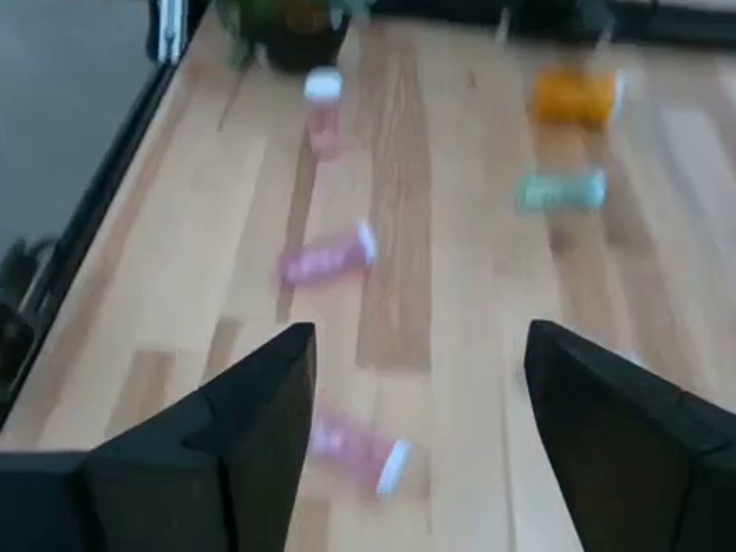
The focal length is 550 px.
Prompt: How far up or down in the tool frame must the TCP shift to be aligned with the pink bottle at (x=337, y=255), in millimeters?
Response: Down: 74 millimeters

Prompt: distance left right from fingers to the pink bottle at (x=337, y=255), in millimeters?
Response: Left: 35 millimeters

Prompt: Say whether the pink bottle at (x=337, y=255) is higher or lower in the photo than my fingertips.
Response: Higher

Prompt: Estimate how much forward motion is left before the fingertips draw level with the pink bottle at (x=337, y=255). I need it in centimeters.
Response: 24.7 centimeters

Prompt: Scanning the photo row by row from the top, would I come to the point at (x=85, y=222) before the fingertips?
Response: Yes

